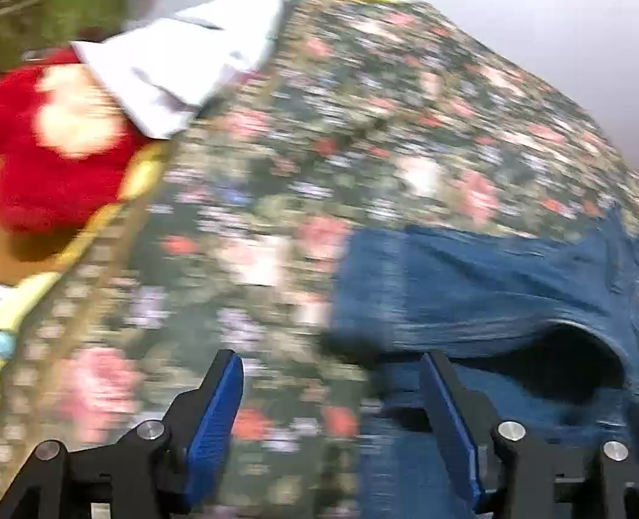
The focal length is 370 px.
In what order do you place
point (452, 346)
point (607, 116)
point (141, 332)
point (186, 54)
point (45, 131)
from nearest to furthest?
point (141, 332), point (452, 346), point (45, 131), point (186, 54), point (607, 116)

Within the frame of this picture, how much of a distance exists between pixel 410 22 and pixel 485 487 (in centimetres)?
71.5

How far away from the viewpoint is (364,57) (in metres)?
0.491

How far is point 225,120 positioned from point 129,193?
131 millimetres

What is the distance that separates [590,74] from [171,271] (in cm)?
182.0

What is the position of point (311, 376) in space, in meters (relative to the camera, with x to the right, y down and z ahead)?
(-0.005, 0.076, 0.236)

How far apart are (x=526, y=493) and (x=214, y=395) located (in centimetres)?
7.7

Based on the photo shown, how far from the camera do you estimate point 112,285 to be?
0.222m

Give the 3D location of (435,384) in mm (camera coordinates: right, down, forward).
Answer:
(33, 35, 98)

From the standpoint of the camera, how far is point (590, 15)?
0.977m

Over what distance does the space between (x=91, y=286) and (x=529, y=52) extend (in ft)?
5.485

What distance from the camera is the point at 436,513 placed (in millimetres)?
179

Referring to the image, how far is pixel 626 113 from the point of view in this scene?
1.266m

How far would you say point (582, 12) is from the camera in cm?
98.1

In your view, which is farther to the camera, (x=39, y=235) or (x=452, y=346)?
(x=39, y=235)

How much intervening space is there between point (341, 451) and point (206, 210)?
20.4 centimetres

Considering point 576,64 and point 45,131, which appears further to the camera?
point 576,64

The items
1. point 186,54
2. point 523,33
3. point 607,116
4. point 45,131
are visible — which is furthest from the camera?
point 607,116

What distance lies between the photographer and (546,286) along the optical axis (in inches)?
11.44

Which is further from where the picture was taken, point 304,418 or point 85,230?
point 85,230

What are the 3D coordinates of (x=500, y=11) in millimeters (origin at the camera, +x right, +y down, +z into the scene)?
(699, -976, 1096)

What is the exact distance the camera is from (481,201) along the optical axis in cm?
36.5

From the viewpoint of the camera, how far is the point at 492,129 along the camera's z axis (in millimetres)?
442
